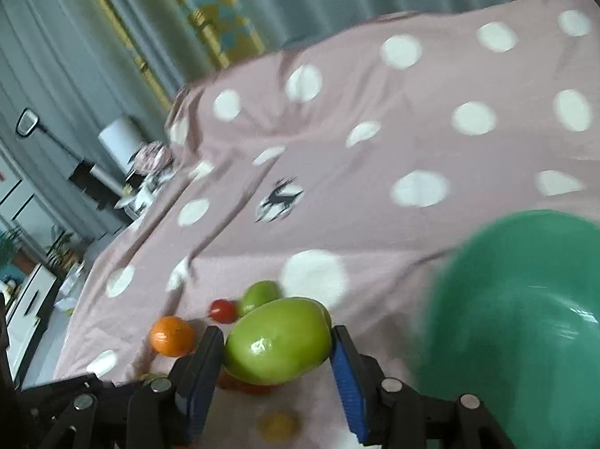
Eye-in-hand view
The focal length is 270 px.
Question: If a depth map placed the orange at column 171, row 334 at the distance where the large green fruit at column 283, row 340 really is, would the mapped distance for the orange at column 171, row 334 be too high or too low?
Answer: too low

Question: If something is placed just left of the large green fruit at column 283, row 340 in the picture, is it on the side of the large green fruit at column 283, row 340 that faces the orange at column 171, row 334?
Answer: yes

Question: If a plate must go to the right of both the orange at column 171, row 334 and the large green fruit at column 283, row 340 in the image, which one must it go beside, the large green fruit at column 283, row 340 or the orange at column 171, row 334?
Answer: the large green fruit

